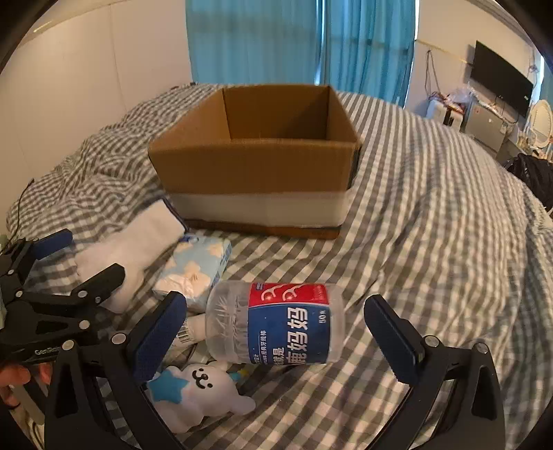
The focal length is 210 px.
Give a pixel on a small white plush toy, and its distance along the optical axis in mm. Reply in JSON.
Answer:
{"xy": [200, 391], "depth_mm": 96}

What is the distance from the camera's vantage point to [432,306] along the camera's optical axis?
14.3 centimetres

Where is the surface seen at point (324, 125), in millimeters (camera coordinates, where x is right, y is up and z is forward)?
(78, 172, 308)

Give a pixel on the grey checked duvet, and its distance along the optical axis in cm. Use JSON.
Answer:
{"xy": [432, 215], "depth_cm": 20.4}

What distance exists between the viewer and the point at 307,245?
0.22 metres

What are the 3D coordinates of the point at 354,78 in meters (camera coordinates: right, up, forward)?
(0.776, 1.522, 1.612)

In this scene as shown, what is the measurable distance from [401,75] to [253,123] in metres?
2.04

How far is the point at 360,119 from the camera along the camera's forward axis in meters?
0.38

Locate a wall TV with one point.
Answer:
(501, 83)

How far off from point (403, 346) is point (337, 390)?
0.09 meters

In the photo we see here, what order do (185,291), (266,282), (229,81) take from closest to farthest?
(185,291), (266,282), (229,81)

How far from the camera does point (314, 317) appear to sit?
0.377 feet

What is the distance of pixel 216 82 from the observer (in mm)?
862

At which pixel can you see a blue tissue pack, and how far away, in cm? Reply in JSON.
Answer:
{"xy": [197, 267], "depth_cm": 16.6}

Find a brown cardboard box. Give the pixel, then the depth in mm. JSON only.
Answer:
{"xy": [256, 170], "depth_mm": 154}

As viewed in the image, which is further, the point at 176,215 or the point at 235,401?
the point at 176,215

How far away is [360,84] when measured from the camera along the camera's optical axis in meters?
1.63

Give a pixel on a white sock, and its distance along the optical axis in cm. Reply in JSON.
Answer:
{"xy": [138, 249], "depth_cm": 16.1}

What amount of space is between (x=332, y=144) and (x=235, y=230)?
13.3cm

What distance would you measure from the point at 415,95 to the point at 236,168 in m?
2.13

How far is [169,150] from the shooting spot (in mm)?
150

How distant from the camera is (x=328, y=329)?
111 millimetres
